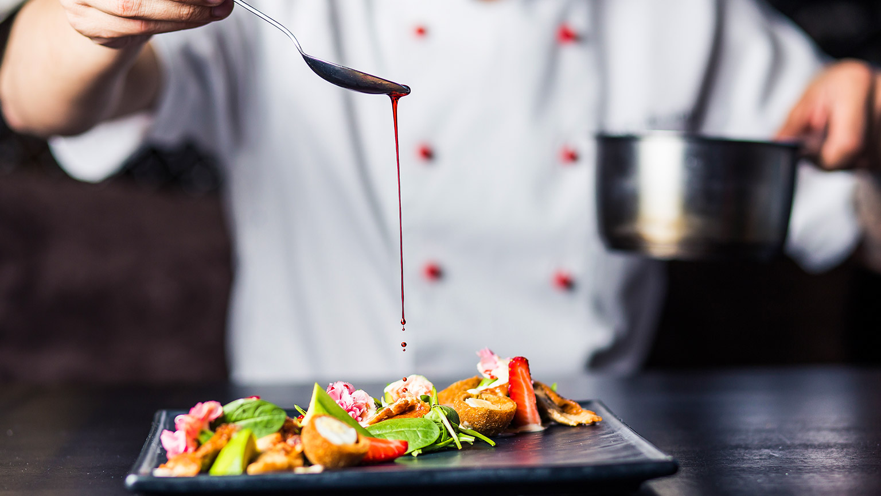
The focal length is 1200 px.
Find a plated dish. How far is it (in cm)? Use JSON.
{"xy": [394, 438], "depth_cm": 68.8}
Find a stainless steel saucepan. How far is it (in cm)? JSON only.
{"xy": [693, 195], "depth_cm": 90.4}
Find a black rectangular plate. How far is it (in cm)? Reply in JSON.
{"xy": [455, 471], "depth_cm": 61.1}
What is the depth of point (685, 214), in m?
0.909
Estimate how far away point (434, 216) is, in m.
1.235
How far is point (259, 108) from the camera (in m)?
1.280
